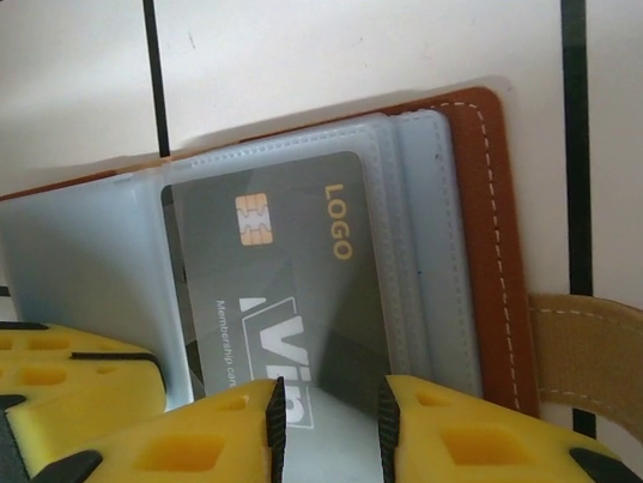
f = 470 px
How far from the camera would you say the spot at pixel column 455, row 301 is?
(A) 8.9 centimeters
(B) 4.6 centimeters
(A)
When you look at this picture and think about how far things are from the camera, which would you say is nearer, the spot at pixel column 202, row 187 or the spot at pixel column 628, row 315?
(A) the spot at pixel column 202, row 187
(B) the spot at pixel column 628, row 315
(B)
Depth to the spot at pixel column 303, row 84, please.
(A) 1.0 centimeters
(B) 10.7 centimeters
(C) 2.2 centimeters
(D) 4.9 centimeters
(B)
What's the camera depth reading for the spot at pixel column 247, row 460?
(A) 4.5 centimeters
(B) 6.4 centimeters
(B)
